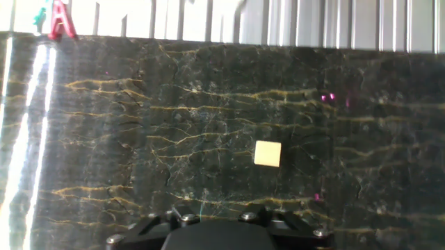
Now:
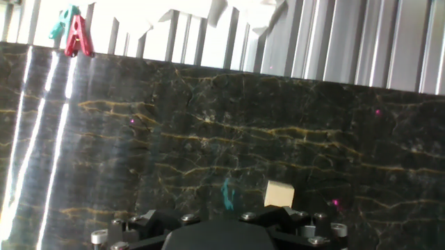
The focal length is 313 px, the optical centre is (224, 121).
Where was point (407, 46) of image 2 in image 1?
[365, 10]
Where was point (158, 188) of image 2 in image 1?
[152, 159]
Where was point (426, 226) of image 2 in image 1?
[399, 168]
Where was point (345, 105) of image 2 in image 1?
[317, 67]
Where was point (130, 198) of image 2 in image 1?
[124, 172]
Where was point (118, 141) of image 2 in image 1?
[109, 117]
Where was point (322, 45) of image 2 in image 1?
[292, 15]
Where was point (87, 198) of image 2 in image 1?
[81, 177]
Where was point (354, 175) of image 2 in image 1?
[331, 128]
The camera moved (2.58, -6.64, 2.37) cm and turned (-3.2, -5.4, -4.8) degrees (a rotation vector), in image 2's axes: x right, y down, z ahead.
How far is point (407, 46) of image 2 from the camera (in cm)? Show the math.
Same point in image 1: (365, 10)
Lens distortion: small
With the camera's turn undone = (365, 10) rotated by (3.2, 5.4, 4.8) degrees = (416, -2)
Parallax in y = -2 - 46 = -48 px
Pixels from centre = -2 - 121 = -123 px
Depth = (focal length * move down - pixels from centre * move ahead) / parallax = (313 * (-6.64) - (-123) * 2.37) / (-48) = (-2078.32 - (-291.51)) / (-48) = -1786.81 / (-48) = 37.2 cm
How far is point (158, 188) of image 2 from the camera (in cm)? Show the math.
Same point in image 1: (152, 159)
Lens distortion: small
With the camera's turn undone = (152, 159) rotated by (3.2, 5.4, 4.8) degrees = (181, 136)
Parallax in y = 136 - 188 = -52 px
Pixels from centre = 136 - 121 = 15 px
Depth = (focal length * move down - pixels from centre * move ahead) / parallax = (313 * (-6.64) - 15 * 2.37) / (-52) = (-2078.32 - 35.55) / (-52) = -2113.87 / (-52) = 40.7 cm
